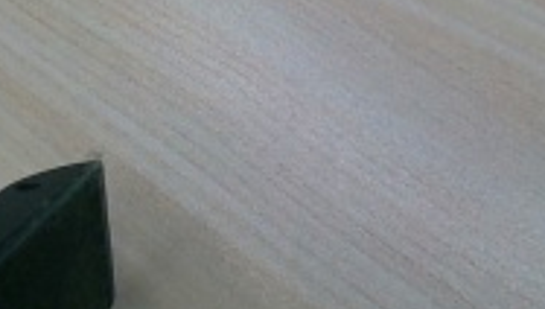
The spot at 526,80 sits 4.4 in from the camera.
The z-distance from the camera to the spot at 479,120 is 4.3 in.
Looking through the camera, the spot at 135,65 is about 4.8 in away.
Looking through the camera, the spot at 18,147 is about 4.6 in away.
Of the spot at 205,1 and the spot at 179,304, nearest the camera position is the spot at 179,304.
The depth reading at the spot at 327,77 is 4.6 in.
